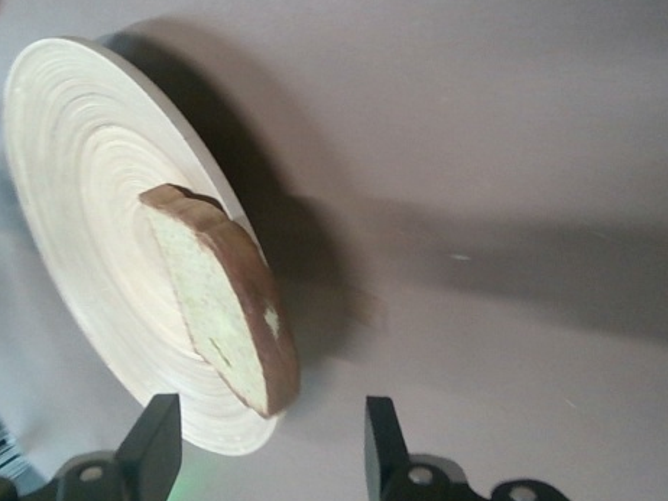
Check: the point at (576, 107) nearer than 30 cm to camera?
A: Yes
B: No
A

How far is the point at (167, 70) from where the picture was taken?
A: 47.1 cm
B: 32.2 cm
B

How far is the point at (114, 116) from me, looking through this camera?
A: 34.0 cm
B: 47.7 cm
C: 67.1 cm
A

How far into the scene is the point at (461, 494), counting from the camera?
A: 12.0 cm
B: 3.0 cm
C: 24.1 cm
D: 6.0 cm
A

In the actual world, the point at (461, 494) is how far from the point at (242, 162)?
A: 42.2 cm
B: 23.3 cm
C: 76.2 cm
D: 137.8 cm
B

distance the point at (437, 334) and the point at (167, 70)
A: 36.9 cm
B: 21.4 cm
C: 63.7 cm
B

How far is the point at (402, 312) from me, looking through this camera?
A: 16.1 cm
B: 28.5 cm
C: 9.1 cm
B

